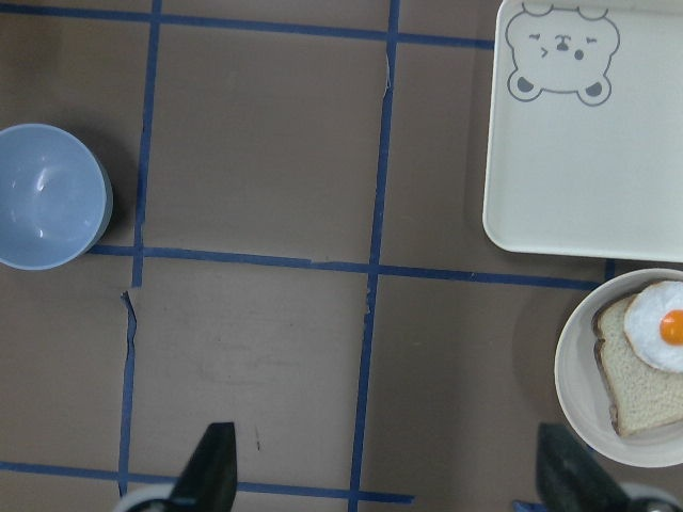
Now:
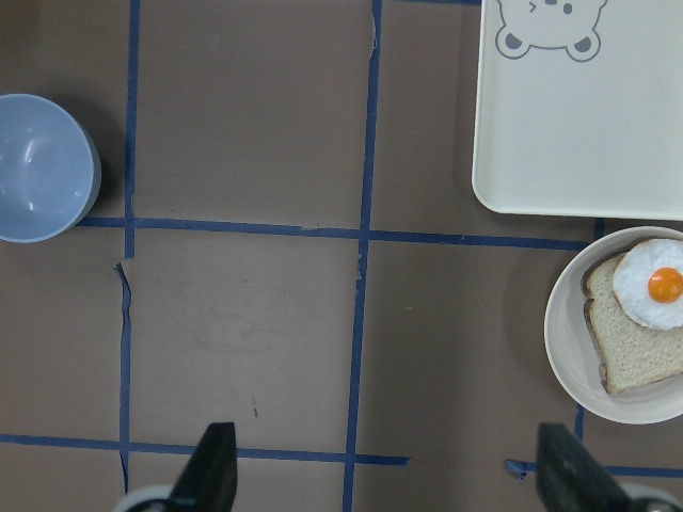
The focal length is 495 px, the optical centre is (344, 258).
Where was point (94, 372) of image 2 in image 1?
[97, 402]
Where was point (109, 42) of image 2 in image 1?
[126, 73]
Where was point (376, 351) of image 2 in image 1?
[382, 387]
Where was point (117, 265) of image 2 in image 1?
[124, 293]
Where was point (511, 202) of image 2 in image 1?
[521, 240]
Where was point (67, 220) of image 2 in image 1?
[77, 247]
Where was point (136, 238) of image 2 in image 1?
[144, 267]
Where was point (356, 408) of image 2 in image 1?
[362, 444]
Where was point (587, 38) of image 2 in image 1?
[598, 84]
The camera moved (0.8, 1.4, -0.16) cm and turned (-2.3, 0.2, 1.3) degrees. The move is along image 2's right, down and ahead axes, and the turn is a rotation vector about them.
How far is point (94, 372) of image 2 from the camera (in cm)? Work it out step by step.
In image 1: (97, 402)
Lens distortion: small
Corrected for the turn = (97, 402) rotated by (2.3, -0.2, -1.3) degrees = (101, 386)
Parallax in y = 386 - 372 = 14 px
Pixels from centre = 386 - 258 = 128 px
Depth = (focal length · move down - pixels from centre · move ahead) / parallax = (495 · 1.4 - 128 · (-0.16)) / 14 = (693 - (-20.48)) / 14 = 713.48 / 14 = 51.0 cm
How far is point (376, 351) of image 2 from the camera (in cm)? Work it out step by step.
In image 1: (382, 387)
Lens distortion: small
Corrected for the turn = (382, 387) rotated by (2.3, -0.2, -1.3) degrees = (383, 365)
Parallax in y = 365 - 351 = 14 px
Pixels from centre = 365 - 258 = 107 px
Depth = (focal length · move down - pixels from centre · move ahead) / parallax = (495 · 1.4 - 107 · (-0.16)) / 14 = (693 - (-17.12)) / 14 = 710.12 / 14 = 50.7 cm
